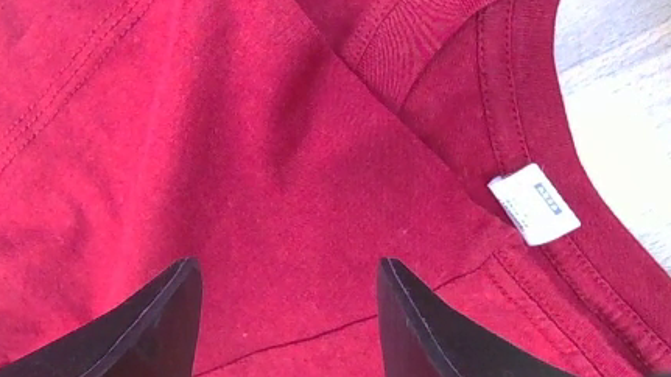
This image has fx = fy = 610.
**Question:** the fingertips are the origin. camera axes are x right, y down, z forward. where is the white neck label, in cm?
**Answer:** 7.5, -1.9, 4.6

